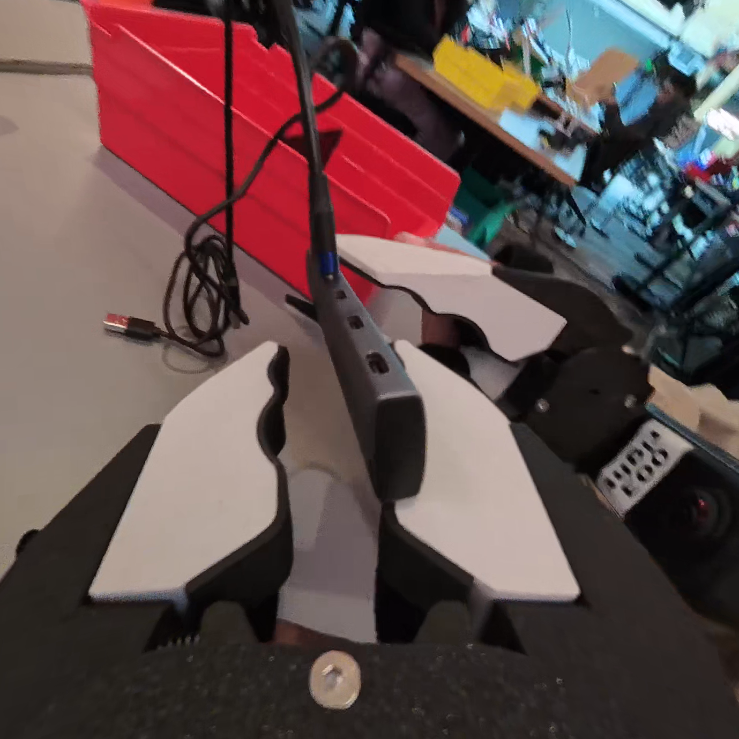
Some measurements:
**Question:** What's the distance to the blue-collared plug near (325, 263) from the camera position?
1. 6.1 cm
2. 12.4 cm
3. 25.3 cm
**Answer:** 2

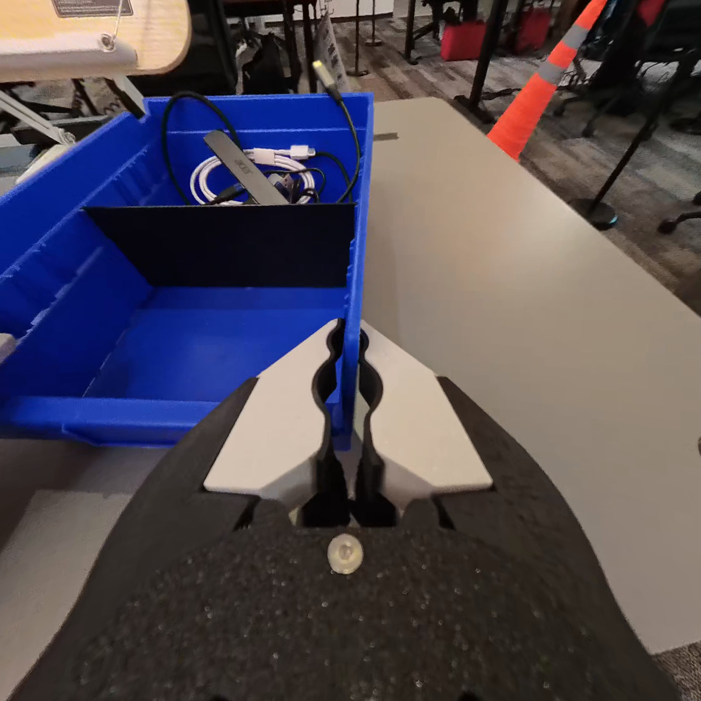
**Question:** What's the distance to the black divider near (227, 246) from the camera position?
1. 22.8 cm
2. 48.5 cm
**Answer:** 1

